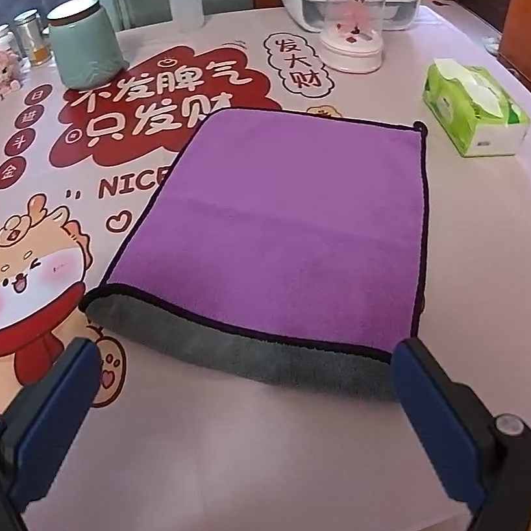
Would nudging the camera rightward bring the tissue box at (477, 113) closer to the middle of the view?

yes

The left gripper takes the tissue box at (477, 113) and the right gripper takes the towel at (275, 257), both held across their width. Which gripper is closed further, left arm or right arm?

left arm

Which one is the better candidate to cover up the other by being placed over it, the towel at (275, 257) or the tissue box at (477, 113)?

the towel

